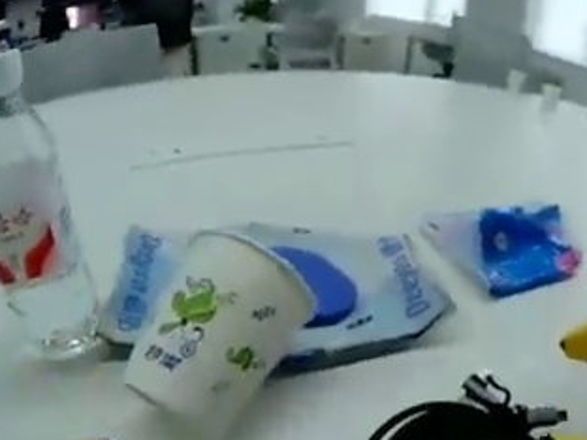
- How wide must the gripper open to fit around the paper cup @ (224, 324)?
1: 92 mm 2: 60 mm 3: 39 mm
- 2
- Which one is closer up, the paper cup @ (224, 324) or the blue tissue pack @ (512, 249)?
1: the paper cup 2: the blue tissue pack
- 1
